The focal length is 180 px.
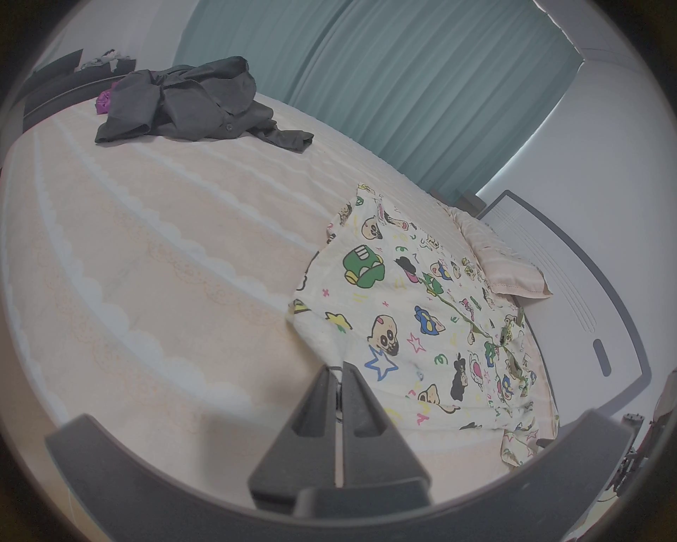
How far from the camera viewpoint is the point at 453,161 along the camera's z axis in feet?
4.007

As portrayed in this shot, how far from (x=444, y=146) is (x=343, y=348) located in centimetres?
170.3

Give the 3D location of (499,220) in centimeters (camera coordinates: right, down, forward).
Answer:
(110.0, -34.1, 95.4)

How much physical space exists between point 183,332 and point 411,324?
194 mm

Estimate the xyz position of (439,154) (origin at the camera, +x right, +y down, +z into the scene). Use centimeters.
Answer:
(83.2, -94.7, 120.3)

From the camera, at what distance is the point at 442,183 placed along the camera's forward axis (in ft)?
4.538

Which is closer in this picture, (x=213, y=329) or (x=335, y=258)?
(x=213, y=329)

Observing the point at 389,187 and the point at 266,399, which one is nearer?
the point at 266,399

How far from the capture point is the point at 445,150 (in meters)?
1.174

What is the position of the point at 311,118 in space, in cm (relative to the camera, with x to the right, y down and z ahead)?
(-15.6, -92.3, 89.4)

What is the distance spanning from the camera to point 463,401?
14.5 centimetres

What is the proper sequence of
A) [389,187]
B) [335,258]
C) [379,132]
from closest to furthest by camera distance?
1. [335,258]
2. [389,187]
3. [379,132]

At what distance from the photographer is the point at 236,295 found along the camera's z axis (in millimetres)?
119

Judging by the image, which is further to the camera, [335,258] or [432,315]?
[432,315]

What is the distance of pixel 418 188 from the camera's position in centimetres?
104.2

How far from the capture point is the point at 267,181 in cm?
22.5

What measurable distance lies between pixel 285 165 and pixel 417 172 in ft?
4.791

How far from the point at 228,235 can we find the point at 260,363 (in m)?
0.111

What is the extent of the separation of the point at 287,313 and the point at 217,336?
51 millimetres

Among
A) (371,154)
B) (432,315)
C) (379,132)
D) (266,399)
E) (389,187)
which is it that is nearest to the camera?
(266,399)

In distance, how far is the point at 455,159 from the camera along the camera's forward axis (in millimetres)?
1208

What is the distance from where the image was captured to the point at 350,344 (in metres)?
0.124

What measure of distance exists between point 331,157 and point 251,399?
0.526 metres
